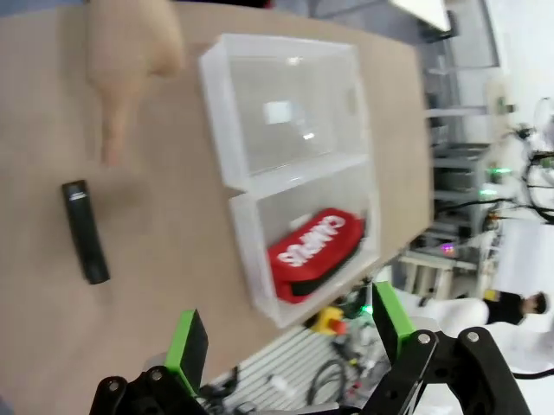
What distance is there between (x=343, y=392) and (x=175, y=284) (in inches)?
34.88

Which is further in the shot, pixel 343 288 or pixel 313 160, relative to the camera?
pixel 343 288

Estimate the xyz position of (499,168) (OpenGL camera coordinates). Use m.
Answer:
(1.945, 0.390, -2.267)

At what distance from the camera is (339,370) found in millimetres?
959

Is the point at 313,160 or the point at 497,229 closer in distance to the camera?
the point at 313,160

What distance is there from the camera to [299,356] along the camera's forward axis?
2.690ft

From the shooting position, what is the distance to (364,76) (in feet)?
2.181

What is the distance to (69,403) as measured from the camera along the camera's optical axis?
0.313 meters

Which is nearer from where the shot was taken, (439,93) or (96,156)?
(96,156)

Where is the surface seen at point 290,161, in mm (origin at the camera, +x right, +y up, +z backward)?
(22, 88, -536)

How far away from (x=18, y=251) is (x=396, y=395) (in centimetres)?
38.8

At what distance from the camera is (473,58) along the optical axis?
3041 mm

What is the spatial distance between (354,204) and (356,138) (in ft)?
0.444

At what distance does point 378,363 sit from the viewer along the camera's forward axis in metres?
1.138

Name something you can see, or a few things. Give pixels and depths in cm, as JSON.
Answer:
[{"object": "red pouch", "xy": [316, 252], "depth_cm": 51.8}, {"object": "small black stapler", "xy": [85, 232], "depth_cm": 29.1}]

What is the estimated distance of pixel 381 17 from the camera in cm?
223.1

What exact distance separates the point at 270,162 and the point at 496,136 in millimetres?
2051

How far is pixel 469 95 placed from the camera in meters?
3.245
